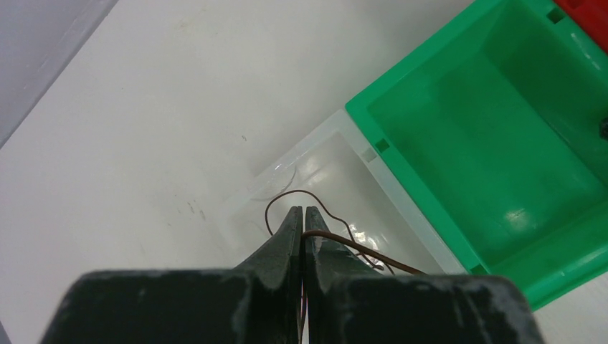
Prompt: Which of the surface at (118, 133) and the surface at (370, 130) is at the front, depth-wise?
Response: The surface at (370, 130)

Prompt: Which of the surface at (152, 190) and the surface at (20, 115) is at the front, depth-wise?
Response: The surface at (152, 190)

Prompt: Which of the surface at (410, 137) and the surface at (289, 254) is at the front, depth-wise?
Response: The surface at (289, 254)

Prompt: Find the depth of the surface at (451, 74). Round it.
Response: 24 cm

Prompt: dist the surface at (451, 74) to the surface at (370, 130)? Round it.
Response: 11 cm

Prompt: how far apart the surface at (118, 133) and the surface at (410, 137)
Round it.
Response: 31 cm

